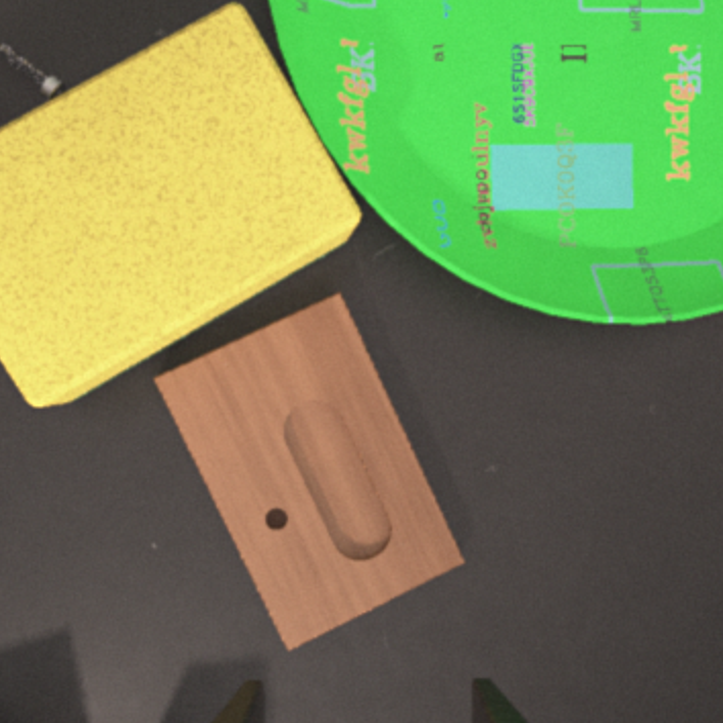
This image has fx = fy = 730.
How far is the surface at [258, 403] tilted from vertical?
90°.
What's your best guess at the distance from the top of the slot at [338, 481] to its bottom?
4 millimetres.
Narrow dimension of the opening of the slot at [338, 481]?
21 millimetres.
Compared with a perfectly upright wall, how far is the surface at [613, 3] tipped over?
90°.
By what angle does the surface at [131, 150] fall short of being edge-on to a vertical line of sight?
90°.
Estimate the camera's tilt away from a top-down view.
8°.
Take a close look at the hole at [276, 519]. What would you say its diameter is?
8 millimetres.
